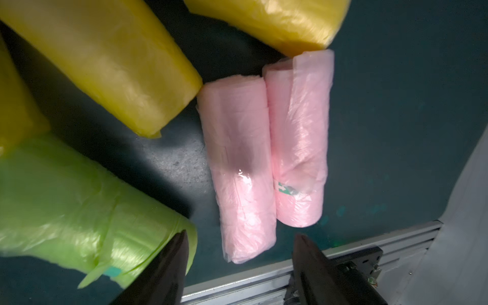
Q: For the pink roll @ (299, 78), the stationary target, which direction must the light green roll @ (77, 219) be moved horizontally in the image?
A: Right
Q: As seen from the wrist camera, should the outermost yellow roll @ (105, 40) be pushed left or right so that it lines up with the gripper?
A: Right
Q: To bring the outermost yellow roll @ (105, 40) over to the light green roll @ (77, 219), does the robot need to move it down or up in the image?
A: Down
